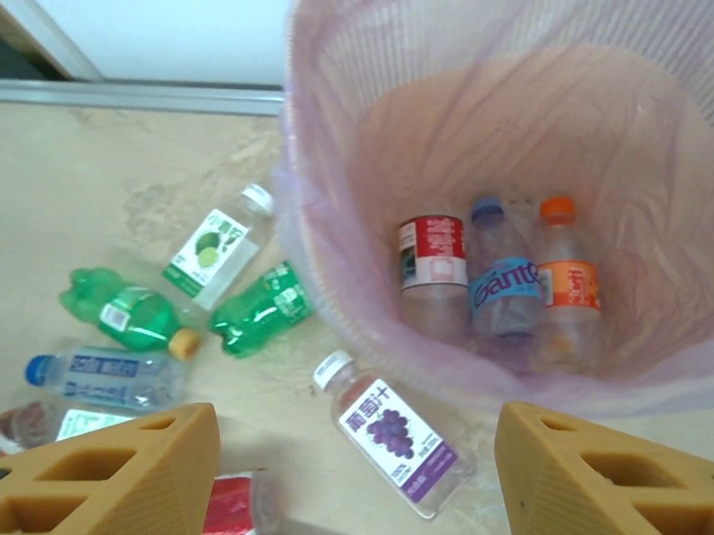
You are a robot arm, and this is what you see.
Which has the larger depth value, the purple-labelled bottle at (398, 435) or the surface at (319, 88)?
purple-labelled bottle at (398, 435)
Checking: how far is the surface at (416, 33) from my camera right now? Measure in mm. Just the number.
264
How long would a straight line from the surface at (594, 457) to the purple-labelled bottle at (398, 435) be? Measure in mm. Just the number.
324
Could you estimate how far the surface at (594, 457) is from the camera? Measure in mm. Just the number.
70
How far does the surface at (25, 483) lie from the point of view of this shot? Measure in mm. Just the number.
61
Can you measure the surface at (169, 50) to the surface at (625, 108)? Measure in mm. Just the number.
612
